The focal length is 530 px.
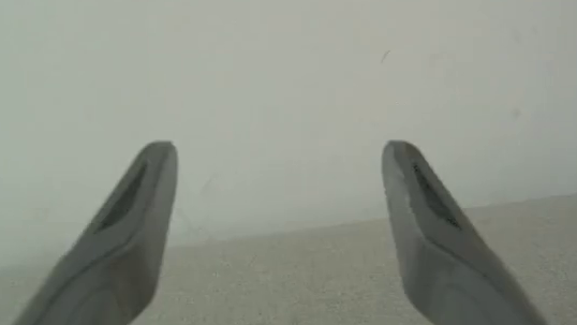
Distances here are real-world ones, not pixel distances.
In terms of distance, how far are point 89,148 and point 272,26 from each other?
8.76 inches

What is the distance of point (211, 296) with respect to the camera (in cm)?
40.9

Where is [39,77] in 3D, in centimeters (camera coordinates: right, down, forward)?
(-23.6, -8.0, 49.3)

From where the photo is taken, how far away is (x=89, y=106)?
514mm

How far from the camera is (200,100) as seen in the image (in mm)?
524

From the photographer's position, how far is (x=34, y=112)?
51.1 centimetres

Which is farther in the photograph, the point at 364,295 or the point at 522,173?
the point at 522,173

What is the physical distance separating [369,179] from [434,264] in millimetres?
519

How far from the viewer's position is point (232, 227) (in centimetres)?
60.8

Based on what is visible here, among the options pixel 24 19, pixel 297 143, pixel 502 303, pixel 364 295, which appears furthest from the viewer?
pixel 297 143

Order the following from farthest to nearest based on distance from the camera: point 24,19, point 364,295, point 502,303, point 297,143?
point 297,143, point 24,19, point 364,295, point 502,303

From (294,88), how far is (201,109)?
96mm

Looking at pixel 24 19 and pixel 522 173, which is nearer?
pixel 24 19

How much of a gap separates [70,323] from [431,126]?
536 mm

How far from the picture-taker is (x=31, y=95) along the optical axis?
501 mm

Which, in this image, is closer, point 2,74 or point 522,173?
point 2,74

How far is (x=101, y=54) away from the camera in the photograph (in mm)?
489

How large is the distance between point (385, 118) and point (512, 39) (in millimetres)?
156

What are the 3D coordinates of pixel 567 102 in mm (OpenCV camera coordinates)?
(312, -66, 578)

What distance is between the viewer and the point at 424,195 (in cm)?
9.3

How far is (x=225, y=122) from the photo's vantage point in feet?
1.77

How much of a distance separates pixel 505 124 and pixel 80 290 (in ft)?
1.89

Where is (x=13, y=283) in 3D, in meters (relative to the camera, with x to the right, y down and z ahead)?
(-0.235, 0.102, 0.469)
